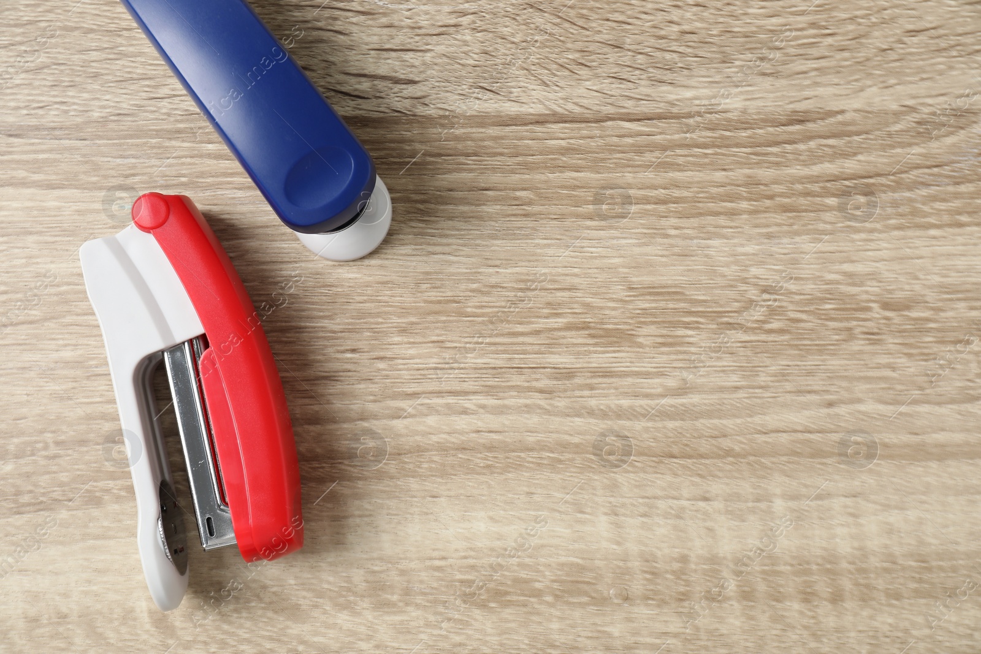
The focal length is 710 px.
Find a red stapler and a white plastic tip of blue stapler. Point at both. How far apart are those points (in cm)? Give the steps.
Red stapler: pixel (207, 387), depth: about 21.0 cm
White plastic tip of blue stapler: pixel (356, 230), depth: about 21.7 cm
Difference in the image plane: about 6.4 cm
Depth difference = 21.7 - 21.0 = 0.7 cm
Total distance = sqrt(difference in the image plane^2 + depth difference^2) = sqrt(6.4^2 + 0.7^2) = 6.4 cm
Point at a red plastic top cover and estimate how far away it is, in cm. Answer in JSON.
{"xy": [235, 382], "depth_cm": 21.0}
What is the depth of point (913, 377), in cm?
22.8
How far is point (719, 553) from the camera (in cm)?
22.5
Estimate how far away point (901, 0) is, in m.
0.230
